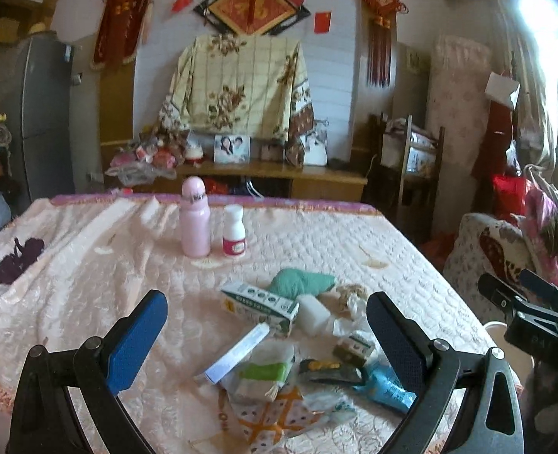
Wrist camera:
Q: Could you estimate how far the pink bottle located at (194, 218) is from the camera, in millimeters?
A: 460 mm
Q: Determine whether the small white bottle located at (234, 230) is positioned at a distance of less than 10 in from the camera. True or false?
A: false
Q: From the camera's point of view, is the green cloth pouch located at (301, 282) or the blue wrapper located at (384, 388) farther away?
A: the green cloth pouch
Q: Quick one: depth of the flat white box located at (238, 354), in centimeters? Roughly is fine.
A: 25 cm
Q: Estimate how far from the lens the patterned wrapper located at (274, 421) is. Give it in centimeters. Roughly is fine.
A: 18 cm
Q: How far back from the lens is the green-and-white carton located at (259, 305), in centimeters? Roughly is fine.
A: 33 cm
